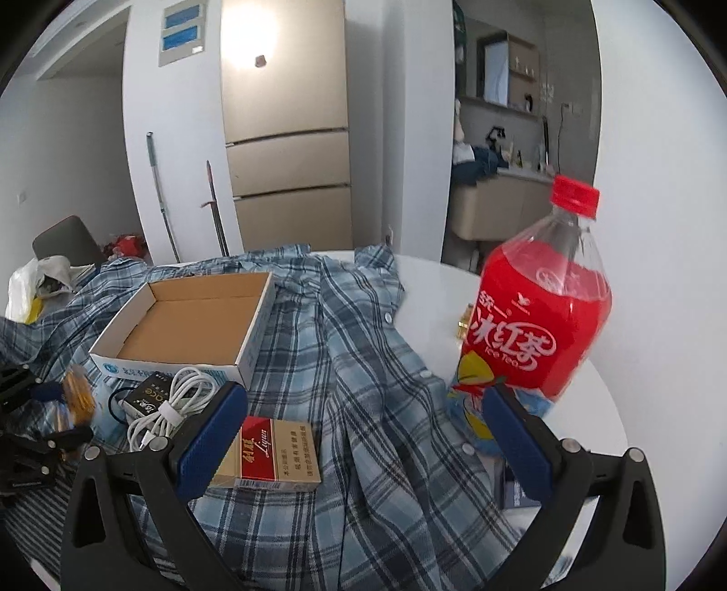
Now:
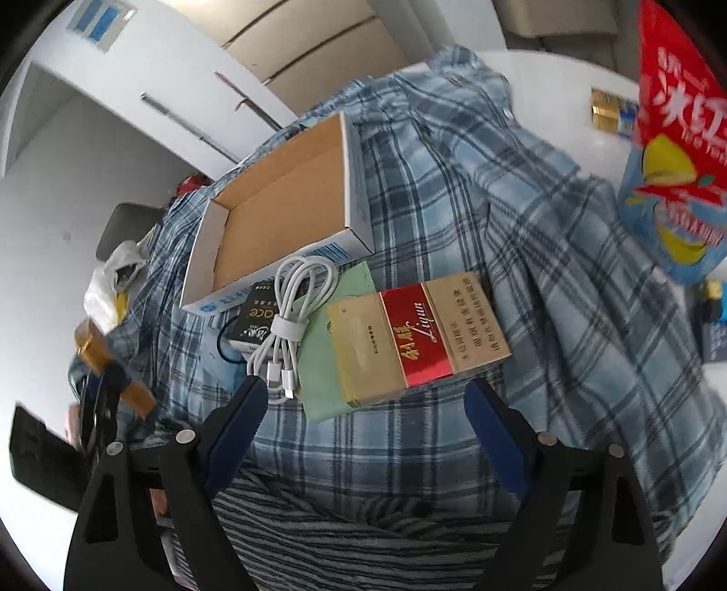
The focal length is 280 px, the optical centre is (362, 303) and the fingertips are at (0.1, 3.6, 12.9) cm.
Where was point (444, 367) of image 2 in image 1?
[269, 474]
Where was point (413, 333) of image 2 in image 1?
[254, 447]
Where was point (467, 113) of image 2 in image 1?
[352, 312]
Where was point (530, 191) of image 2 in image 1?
[368, 379]
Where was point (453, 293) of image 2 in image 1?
[290, 432]
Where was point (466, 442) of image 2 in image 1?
[280, 537]
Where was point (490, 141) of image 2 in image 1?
[357, 338]
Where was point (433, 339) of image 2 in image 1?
[266, 455]
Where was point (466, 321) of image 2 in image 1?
[293, 452]
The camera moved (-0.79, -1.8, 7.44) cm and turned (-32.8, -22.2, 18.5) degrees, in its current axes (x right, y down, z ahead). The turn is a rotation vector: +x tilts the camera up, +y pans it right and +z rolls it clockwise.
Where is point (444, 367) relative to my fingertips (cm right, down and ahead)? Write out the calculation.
Match in image 1: (269, 474)
Lens distortion: too large to triangulate
Depth: about 13.3 cm
Right of the camera: about 4.1 cm
Down from the camera: about 3.2 cm
Offset = (right, down, depth) - fingertips = (4.1, 3.2, 13.3) - (0.1, 3.6, 12.9) = (4.0, -0.4, 0.4) cm
If I closed now, would that point be between the fingertips? maybe
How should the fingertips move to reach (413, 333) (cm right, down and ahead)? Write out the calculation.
Match in image 1: (254, 447)
Lens distortion: too large to triangulate
Depth: about 14.4 cm
Right of the camera = (x - centre x) * depth / focal length = (413 - 362) * 14.4 / 280 = 2.6 cm
Down from the camera = (y - centre y) * depth / focal length = (333 - 303) * 14.4 / 280 = 1.5 cm
Offset = (right, down, depth) - fingertips = (2.6, 1.5, 14.4) - (0.1, 3.6, 12.9) = (2.5, -2.1, 1.5) cm
If I closed now, would that point be between the fingertips? no
